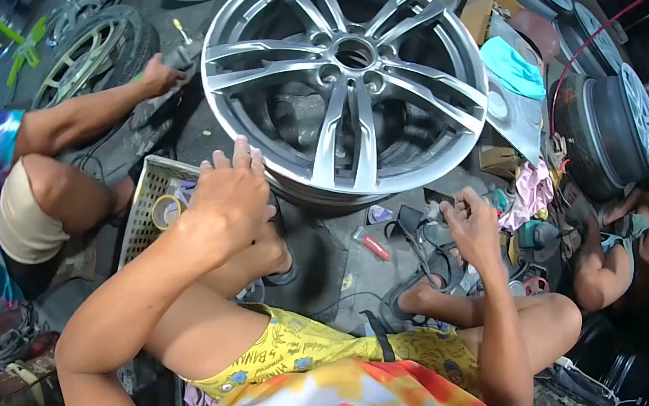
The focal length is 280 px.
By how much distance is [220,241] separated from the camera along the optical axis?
0.218 meters

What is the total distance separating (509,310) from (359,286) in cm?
46.0

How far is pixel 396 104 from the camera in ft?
2.556

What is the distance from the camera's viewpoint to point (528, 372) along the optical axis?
10.64 inches

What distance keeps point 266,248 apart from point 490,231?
430mm

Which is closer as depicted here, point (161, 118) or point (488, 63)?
point (488, 63)

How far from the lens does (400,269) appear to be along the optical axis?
0.753 m

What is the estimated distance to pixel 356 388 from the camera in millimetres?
258

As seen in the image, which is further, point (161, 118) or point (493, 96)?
point (161, 118)

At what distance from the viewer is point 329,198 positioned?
24.92 inches

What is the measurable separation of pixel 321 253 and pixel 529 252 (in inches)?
28.27

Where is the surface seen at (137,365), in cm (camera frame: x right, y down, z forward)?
(-35.3, 29.4, 37.6)

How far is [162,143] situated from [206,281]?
59.2cm

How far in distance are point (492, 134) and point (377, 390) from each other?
2.440ft

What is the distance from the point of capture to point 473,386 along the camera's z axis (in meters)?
0.349

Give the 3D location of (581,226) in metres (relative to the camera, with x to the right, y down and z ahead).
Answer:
(0.993, 0.053, 0.747)

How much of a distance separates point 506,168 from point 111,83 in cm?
114.5

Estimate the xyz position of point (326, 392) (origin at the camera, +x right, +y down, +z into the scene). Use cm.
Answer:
(0.4, 20.1, 25.3)

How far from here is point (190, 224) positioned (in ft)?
0.685

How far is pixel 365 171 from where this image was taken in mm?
386
